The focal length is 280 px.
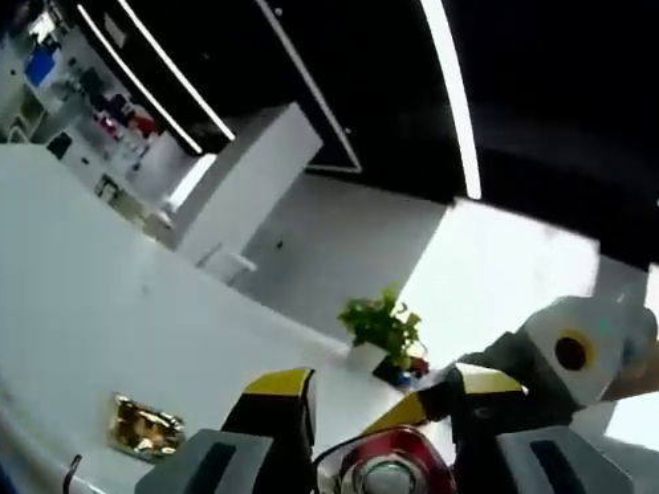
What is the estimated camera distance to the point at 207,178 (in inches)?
104.09

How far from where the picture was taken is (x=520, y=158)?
6.417ft

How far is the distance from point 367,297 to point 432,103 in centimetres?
189.3

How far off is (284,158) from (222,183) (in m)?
0.733

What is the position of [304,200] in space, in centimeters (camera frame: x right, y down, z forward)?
(-32.4, -58.1, 350.9)

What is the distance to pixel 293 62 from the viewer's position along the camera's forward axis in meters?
2.367

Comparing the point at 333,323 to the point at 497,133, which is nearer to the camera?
the point at 497,133

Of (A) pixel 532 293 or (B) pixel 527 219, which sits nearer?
(A) pixel 532 293

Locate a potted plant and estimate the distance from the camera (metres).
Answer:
(383, 329), 1.022 metres

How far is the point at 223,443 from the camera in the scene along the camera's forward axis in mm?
58

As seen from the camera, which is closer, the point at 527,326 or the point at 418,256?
the point at 527,326

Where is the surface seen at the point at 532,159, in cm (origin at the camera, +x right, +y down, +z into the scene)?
(172.2, -78.3, 187.9)

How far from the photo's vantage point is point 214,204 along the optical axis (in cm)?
248.5

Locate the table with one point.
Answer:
(81, 309)

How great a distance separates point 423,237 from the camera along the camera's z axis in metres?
2.670

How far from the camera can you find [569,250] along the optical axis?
1953 mm

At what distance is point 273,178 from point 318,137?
2.404 ft

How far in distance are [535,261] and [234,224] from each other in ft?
9.634

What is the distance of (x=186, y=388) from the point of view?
237 millimetres
